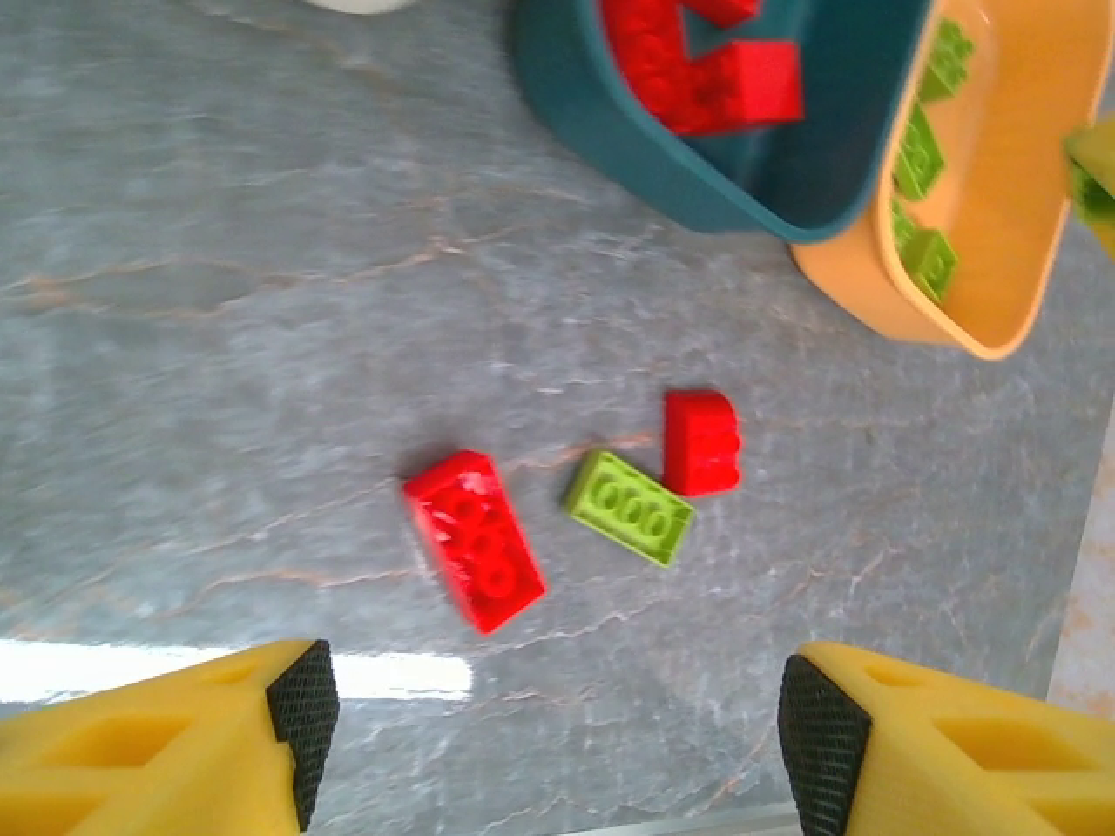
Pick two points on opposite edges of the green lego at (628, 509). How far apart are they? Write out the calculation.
True size ≈ 3.2 cm
Endpoints: (613, 538), (648, 475)
Size in the image = √((648 - 613)² + (538 - 475)²) = 72 px
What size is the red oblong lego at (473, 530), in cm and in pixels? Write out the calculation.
True size ≈ 6.7 cm
Endpoints: (439, 463), (516, 614)
Size in the image = √((516 - 439)² + (614 - 463)²) = 169 px
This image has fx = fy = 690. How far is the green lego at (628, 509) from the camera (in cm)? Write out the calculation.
Distance from the camera = focal length · true size / size in the image = 690 · 3.2 / 72 = 30.7 cm
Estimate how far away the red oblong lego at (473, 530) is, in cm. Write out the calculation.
Distance from the camera = focal length · true size / size in the image = 690 · 6.7 / 169 = 27.4 cm
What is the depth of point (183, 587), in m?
0.22
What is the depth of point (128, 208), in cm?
20.4
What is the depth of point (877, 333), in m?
0.41
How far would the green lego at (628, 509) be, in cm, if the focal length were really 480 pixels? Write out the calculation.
Distance from the camera = focal length · true size / size in the image = 480 · 3.2 / 72 = 21.3 cm
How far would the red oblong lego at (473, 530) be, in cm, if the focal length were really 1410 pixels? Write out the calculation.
Distance from the camera = focal length · true size / size in the image = 1410 · 6.7 / 169 = 55.9 cm
